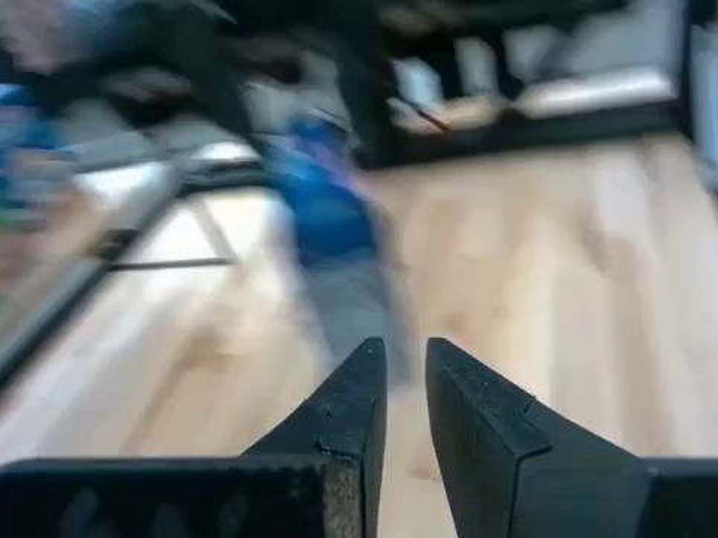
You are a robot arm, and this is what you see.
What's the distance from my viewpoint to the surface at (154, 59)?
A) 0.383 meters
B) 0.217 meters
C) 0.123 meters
B
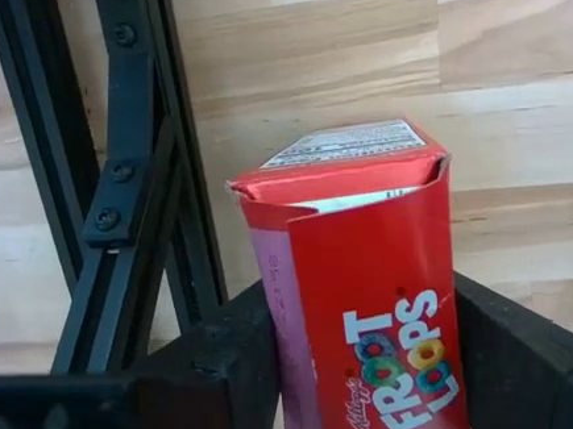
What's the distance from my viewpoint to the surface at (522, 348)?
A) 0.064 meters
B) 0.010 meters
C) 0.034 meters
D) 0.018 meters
A
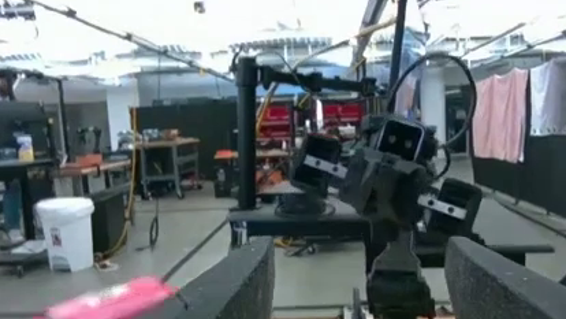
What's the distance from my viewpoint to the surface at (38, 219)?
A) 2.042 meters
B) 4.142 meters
B
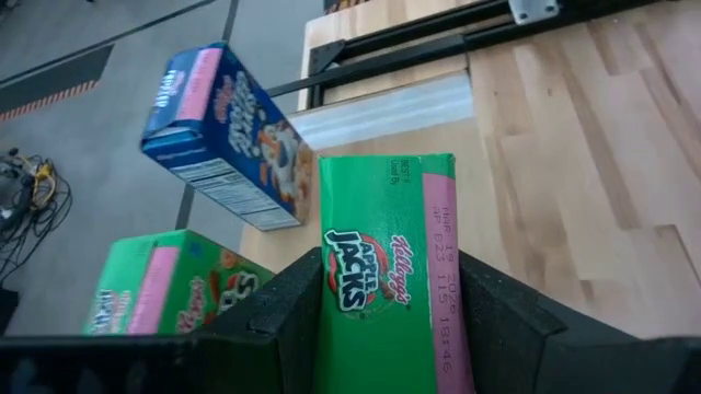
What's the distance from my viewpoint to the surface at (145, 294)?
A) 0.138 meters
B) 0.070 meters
A
